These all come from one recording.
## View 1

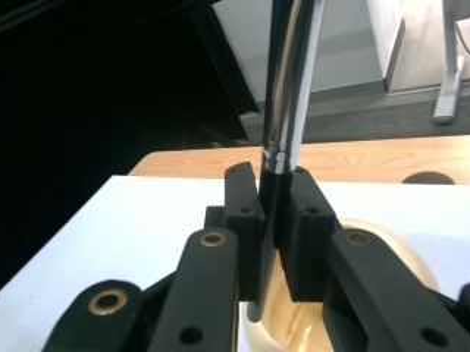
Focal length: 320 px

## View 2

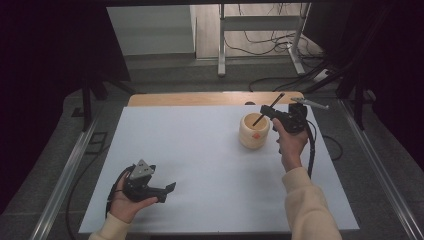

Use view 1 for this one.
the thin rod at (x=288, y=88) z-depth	2.9 inches
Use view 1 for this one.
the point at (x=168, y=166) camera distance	24.5 inches
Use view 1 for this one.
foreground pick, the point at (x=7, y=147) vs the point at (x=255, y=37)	the point at (x=7, y=147)
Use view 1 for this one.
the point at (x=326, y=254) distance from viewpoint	3.0 inches
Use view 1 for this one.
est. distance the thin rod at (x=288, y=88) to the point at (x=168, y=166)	22.4 inches
